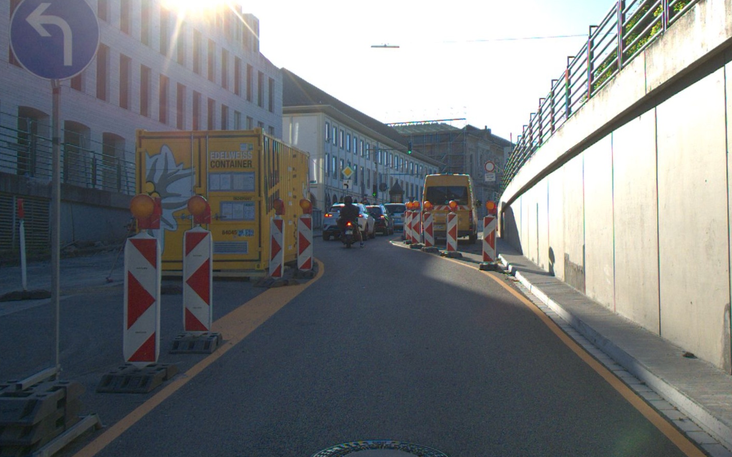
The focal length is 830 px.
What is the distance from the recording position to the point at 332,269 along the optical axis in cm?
1909

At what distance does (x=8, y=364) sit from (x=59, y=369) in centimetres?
99

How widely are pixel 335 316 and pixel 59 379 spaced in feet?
14.9

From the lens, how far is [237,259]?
1612cm

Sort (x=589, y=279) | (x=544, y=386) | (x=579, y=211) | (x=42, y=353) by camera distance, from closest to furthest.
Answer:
(x=544, y=386) < (x=42, y=353) < (x=589, y=279) < (x=579, y=211)

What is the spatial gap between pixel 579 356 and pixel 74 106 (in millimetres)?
33683

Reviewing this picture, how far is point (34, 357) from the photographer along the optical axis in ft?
27.6

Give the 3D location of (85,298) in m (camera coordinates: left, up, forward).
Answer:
(4.37, -1.05, 13.35)

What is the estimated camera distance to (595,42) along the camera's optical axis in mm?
12429

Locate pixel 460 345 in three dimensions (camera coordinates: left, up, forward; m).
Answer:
(-1.04, -1.22, 9.15)

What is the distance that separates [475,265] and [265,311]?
363 inches

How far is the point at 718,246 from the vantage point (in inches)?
281

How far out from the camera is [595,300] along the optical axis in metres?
11.9

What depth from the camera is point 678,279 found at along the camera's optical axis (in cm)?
824

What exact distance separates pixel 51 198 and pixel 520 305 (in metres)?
16.8

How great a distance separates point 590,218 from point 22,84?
90.9 feet

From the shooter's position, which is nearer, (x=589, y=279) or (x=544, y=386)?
(x=544, y=386)

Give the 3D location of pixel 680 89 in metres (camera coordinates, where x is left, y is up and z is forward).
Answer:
(-3.12, 1.32, 8.10)

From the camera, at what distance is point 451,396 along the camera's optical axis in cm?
675

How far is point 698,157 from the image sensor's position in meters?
7.60

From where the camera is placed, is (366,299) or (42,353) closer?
(42,353)

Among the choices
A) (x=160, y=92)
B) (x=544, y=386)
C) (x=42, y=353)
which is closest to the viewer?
(x=544, y=386)

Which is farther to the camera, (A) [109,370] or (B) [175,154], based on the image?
(B) [175,154]
